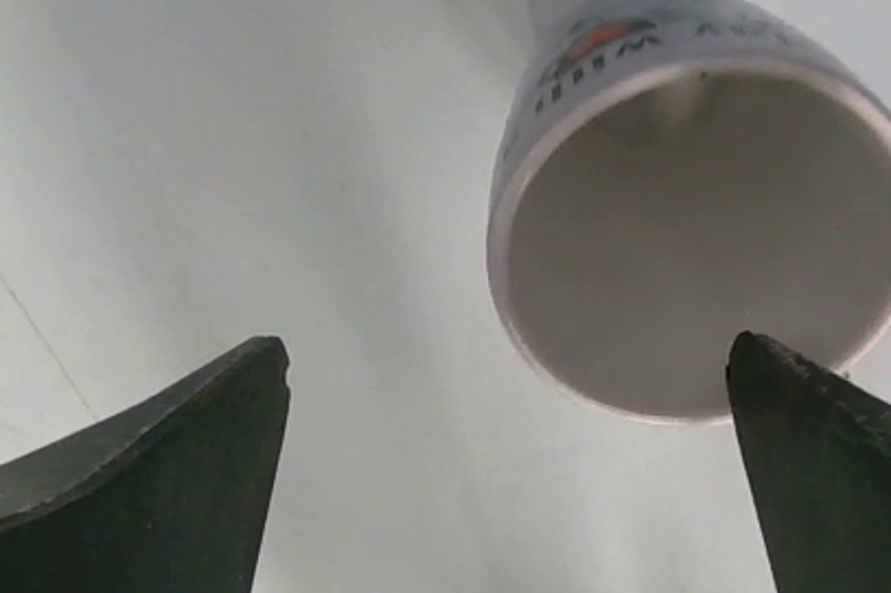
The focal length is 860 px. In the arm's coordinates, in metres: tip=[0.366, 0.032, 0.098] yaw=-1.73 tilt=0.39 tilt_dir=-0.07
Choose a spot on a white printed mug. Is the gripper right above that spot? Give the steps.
White printed mug: pixel (710, 237)
Going straight down, the gripper lands at: (509, 151)
Offset right in the picture ≈ 0.042 m
Offset up in the picture ≈ 0.003 m
Picture right, in the arm's axes = (cos(yaw), sin(yaw)) = (cos(-1.73), sin(-1.73)) = (-0.159, -0.987)
Picture up, in the arm's axes = (-sin(yaw), cos(yaw)) = (0.987, -0.159)
Move = offset right × picture right + offset up × picture up = 0.042 × (-0.159, -0.987) + 0.003 × (0.987, -0.159) = (-0.004, -0.042) m
New position = tip + move = (0.366, 0.032) + (-0.004, -0.042) = (0.362, -0.010) m
Length of the move = √((-0.004)² + (-0.042)²) = 0.042 m
Lined up (within 0.02 m)? 0.042 ≥ 0.02, so no
